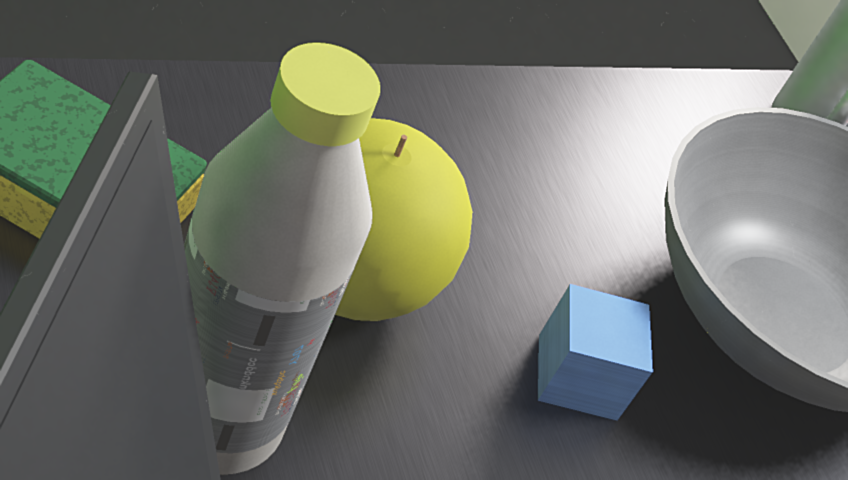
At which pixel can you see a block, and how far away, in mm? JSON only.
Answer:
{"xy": [594, 352], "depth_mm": 561}

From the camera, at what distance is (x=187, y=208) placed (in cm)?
58.2

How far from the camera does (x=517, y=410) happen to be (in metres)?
0.576

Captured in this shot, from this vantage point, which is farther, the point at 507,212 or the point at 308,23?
the point at 308,23

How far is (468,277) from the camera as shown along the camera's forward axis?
617 millimetres

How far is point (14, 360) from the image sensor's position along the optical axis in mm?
299

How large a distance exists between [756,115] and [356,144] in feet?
1.007

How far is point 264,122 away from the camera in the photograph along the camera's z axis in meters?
0.418

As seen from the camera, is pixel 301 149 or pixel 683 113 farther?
pixel 683 113

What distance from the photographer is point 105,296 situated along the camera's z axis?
13.74 inches

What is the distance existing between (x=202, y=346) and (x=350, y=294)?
0.297 ft

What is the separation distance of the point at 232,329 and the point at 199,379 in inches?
0.76

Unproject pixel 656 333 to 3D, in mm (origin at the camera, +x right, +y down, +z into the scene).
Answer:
(105, 42, 630)

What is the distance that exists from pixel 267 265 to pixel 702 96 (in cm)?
39.8

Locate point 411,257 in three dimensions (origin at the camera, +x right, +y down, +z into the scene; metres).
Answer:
(-0.005, 0.007, 0.533)

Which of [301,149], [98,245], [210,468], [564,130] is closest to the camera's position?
[98,245]

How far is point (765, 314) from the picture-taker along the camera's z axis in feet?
2.146

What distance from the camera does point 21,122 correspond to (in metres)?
0.557
